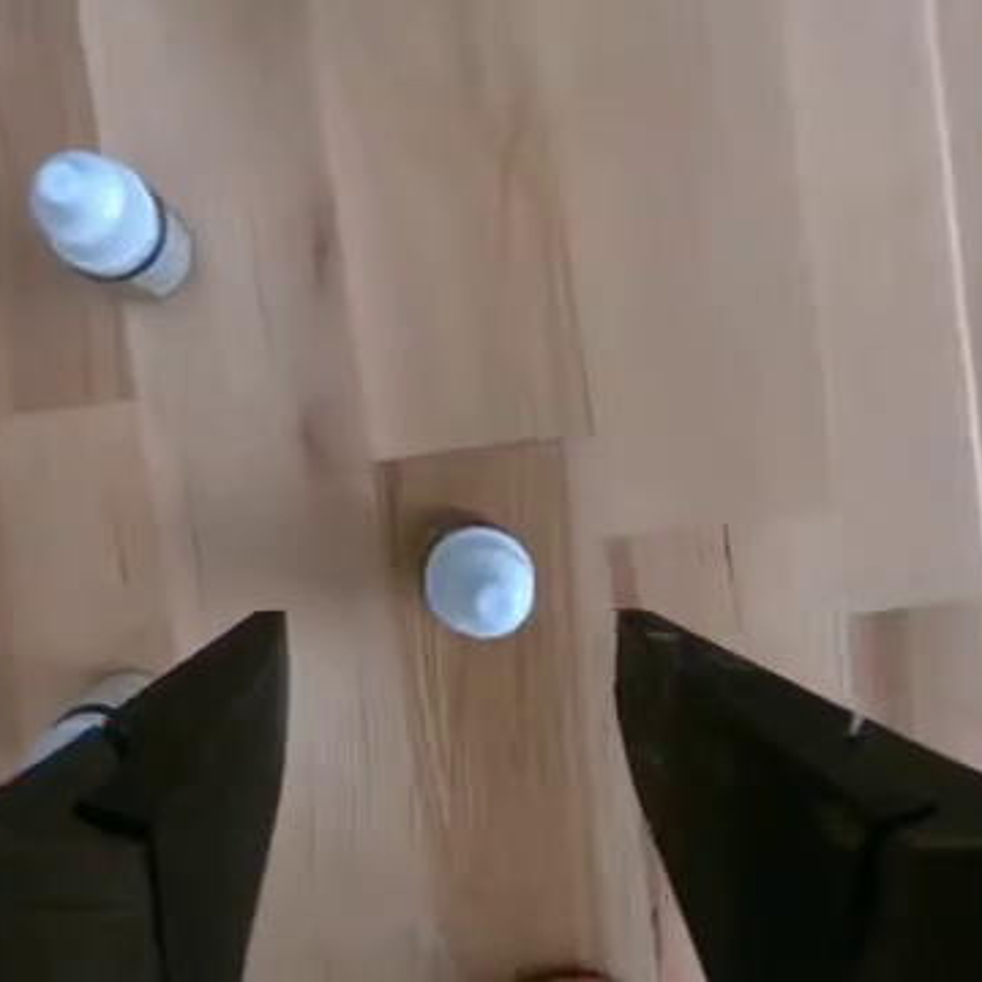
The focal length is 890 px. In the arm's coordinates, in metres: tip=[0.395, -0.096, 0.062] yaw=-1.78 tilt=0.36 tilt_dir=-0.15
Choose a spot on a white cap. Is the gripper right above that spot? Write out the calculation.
White cap: pixel (481, 585)
Where the gripper would land: (438, 609)
Offset right in the picture ≈ 0.007 m
Offset up in the picture ≈ 0.005 m
Picture right, in the arm's axes = (cos(yaw), sin(yaw)) = (cos(-1.78), sin(-1.78)) = (-0.208, -0.978)
Picture up, in the arm's axes = (-sin(yaw), cos(yaw)) = (0.978, -0.208)
Move = offset right · picture right + offset up · picture up = 0.007 · (-0.208, -0.978) + 0.005 · (0.978, -0.208) = (0.003, -0.008) m
New position = tip + move = (0.395, -0.096) + (0.003, -0.008) = (0.398, -0.104) m
Length of the move = √(0.003² + (-0.008)²) = 0.009 m
Lined up (within 0.02 m)? 0.009 < 0.02, so yes
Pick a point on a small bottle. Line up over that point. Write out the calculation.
Small bottle: pixel (118, 233)
Where the gripper would land: (438, 609)
Offset right in the picture ≈ -0.049 m
Offset up in the picture ≈ 0.059 m
Picture right, in the arm's axes = (cos(yaw), sin(yaw)) = (cos(-1.78), sin(-1.78)) = (-0.208, -0.978)
Picture up, in the arm's axes = (-sin(yaw), cos(yaw)) = (0.978, -0.208)
Move = offset right · picture right + offset up · picture up = -0.049 · (-0.208, -0.978) + 0.059 · (0.978, -0.208) = (0.068, 0.036) m
New position = tip + move = (0.395, -0.096) + (0.068, 0.036) = (0.463, -0.060) m
Length of the move = √(0.068² + 0.036²) = 0.077 m
Lined up before moving (within 0.02 m)? 0.077 ≥ 0.02, so no
